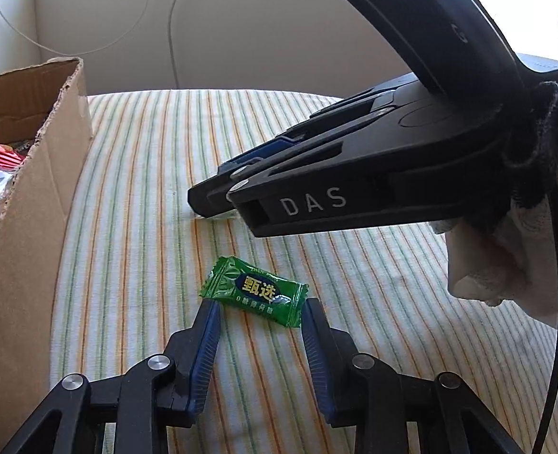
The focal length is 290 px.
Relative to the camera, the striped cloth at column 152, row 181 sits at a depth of 16.9 cm.
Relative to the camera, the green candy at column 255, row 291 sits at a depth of 12.9 cm.
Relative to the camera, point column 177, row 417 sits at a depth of 6.5 cm.
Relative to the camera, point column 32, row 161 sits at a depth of 8.0 cm.
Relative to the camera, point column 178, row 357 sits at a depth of 8.2 cm.
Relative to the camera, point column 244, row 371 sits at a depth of 11.1 cm.
